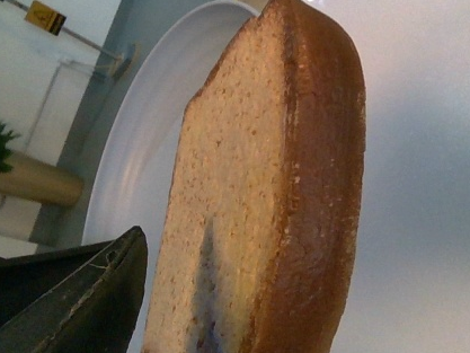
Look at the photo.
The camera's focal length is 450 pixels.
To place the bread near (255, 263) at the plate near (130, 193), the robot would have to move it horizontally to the left in the image.
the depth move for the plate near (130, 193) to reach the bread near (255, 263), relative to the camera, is closer
